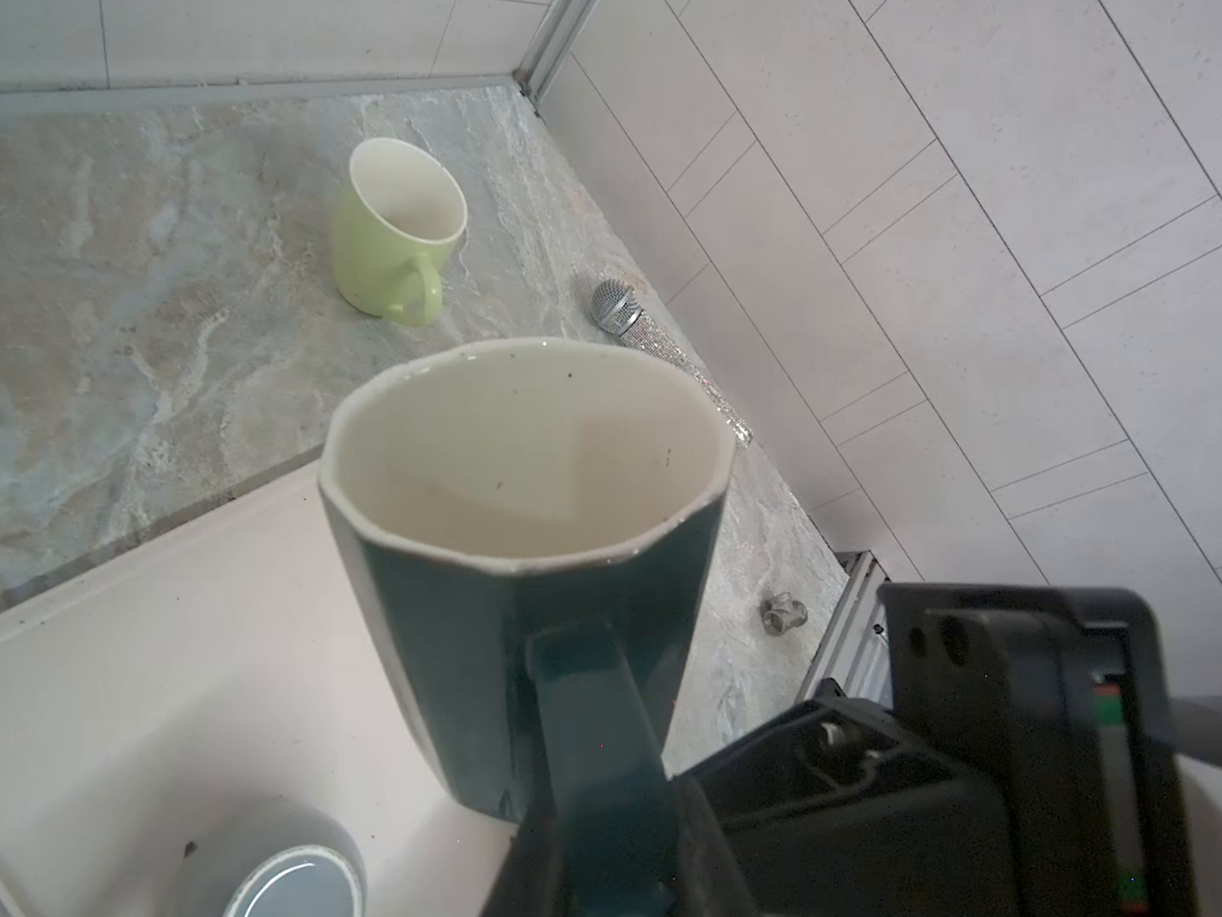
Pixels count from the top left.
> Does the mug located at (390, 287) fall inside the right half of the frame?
no
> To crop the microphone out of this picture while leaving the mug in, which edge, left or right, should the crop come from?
right
